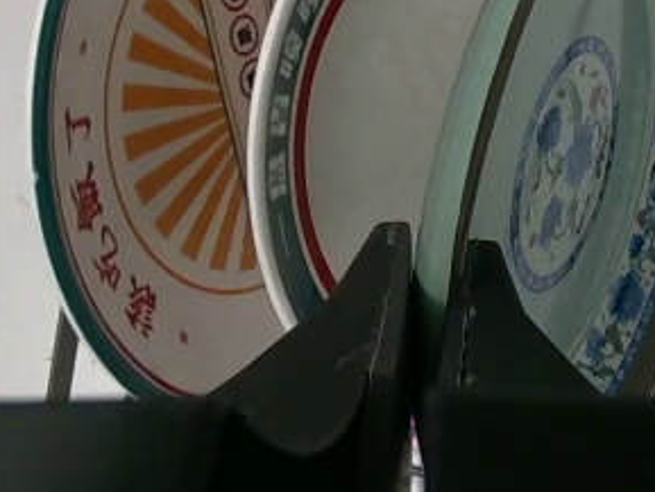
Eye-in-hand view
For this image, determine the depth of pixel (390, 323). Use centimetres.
10.2 centimetres
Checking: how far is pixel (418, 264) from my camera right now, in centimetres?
12.0 centimetres
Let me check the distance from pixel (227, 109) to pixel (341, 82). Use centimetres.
4.3 centimetres
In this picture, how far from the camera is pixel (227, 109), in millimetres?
271 millimetres
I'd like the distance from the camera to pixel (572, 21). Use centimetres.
15.8 centimetres
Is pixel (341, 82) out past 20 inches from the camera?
no
